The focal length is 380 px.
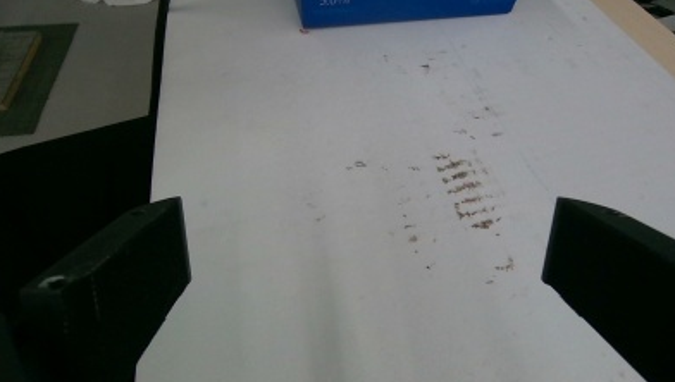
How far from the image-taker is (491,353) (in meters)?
0.226

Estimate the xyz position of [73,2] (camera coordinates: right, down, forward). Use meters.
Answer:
(-1.116, -0.796, 1.545)

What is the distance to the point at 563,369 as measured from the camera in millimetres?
222

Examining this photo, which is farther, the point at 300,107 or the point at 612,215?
the point at 300,107

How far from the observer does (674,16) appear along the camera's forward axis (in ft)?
5.016

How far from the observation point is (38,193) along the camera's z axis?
1.266 ft

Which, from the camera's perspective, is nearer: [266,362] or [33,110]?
[266,362]

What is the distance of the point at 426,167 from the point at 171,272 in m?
0.247

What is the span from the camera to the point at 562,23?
1.404 ft

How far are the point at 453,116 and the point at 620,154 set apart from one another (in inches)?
5.57

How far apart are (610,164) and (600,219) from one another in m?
0.286

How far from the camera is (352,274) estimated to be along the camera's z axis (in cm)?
25.1

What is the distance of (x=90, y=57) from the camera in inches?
52.99

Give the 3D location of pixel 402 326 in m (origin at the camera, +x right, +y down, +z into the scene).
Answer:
(0.040, 0.084, 0.233)

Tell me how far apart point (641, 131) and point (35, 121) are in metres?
1.494

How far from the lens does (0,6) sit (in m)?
1.520

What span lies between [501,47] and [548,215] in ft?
0.682

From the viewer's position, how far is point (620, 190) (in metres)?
0.297

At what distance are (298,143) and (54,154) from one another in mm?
307

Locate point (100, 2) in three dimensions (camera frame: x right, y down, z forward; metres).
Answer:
(-1.001, -0.798, 1.550)

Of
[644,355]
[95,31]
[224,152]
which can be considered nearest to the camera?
[644,355]

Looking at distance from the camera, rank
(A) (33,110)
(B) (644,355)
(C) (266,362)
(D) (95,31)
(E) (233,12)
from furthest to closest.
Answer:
(D) (95,31)
(A) (33,110)
(E) (233,12)
(C) (266,362)
(B) (644,355)

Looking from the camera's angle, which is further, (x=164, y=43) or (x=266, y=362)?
(x=164, y=43)
